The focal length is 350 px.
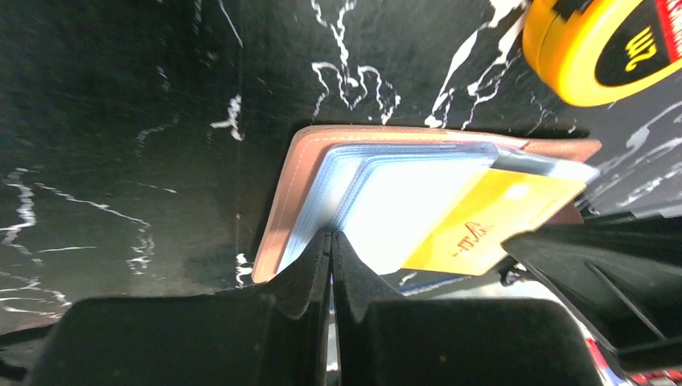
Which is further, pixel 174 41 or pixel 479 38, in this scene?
pixel 479 38

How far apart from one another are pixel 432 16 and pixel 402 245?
0.372 ft

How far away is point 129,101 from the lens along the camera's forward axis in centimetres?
8.2

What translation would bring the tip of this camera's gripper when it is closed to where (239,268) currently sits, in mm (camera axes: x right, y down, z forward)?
(-47, 20, 30)

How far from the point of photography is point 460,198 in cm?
15.6

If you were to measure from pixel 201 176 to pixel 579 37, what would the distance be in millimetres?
110

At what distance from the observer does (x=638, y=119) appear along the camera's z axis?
17.0 cm

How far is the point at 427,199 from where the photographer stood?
0.480 feet

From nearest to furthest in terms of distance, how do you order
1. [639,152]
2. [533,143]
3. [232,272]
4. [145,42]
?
[145,42] < [533,143] < [232,272] < [639,152]

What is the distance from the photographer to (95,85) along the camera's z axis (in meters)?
0.077

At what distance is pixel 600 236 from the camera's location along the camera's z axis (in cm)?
16.5

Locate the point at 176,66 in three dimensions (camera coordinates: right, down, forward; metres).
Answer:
(-0.036, -0.030, 0.078)

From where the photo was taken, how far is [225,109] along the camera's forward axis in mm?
93

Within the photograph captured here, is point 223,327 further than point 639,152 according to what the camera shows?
No

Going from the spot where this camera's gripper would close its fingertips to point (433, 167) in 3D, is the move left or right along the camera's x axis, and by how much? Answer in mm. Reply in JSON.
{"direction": "right", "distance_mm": 39}

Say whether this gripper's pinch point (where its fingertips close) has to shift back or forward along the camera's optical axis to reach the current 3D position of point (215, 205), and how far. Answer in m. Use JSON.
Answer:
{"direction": "back", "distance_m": 0.022}

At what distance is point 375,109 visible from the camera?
11.0 centimetres

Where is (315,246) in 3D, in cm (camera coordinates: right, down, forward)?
(-0.7, 1.8, 12.2)

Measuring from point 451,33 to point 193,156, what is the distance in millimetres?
81

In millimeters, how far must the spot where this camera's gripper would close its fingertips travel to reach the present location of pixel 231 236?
42

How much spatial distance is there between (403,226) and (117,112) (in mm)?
118

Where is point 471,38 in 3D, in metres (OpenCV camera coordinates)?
(0.038, -0.044, 0.097)

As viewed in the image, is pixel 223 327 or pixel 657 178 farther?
pixel 657 178

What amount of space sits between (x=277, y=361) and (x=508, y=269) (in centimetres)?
38.0

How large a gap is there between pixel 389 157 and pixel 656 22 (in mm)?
74

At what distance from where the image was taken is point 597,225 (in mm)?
170

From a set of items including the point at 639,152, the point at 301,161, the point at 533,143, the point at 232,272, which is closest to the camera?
the point at 301,161
